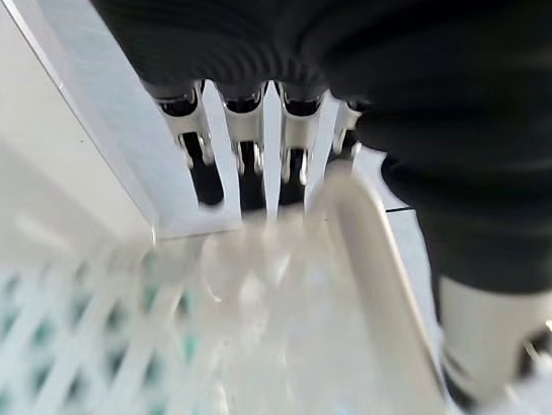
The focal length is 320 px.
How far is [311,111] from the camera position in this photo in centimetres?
11.7

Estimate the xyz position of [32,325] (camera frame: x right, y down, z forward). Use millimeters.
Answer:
(-84, 41, 109)

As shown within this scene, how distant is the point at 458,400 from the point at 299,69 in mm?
90

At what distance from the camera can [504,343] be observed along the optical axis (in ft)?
0.206

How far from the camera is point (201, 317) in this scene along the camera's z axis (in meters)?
0.086

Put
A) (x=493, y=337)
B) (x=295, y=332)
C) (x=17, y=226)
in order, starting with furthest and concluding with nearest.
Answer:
(x=17, y=226) → (x=295, y=332) → (x=493, y=337)

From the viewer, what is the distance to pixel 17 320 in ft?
0.360

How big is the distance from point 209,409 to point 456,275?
0.256 ft

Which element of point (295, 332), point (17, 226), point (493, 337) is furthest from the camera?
point (17, 226)

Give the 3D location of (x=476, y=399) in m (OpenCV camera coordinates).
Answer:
(0.051, 0.049, 0.079)

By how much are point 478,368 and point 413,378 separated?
3.3 cm

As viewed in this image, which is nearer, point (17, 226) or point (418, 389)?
point (418, 389)

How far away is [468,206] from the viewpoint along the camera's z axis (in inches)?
2.06

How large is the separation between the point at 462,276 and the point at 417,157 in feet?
0.087

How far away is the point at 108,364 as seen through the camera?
0.102 m

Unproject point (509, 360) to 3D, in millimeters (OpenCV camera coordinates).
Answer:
(49, 32, 65)

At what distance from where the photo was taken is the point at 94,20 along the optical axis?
0.575m

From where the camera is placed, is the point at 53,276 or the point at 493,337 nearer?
the point at 493,337

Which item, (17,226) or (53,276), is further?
(17,226)

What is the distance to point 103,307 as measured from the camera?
0.372ft

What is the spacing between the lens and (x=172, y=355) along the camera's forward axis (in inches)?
3.14

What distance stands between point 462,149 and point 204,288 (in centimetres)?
7.1

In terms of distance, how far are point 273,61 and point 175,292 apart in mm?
65
